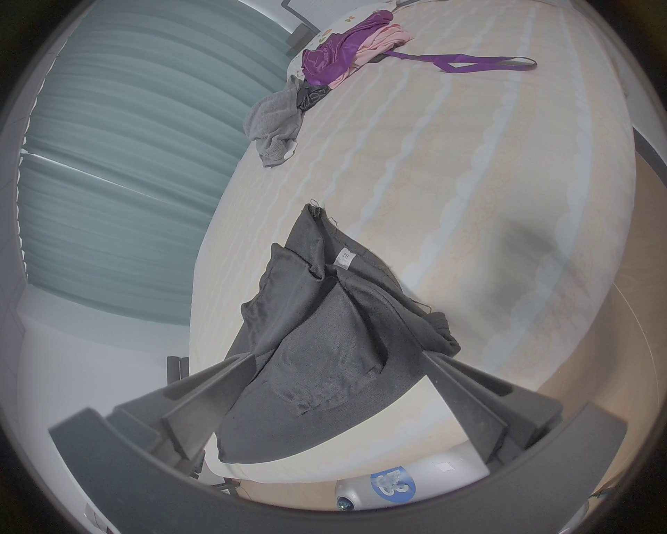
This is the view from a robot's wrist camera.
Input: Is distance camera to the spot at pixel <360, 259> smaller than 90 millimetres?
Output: Nope.
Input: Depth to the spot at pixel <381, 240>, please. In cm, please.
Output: 15.6 centimetres or so.
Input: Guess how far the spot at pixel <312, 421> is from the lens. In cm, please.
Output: I'd estimate 14.3 centimetres.
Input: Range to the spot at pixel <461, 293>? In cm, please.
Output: It's roughly 10.2 centimetres from the lens.
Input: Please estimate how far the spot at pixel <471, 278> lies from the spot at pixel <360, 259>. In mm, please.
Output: Straight line: 91 millimetres.
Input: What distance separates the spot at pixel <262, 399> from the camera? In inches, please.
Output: Its depth is about 8.0 inches.
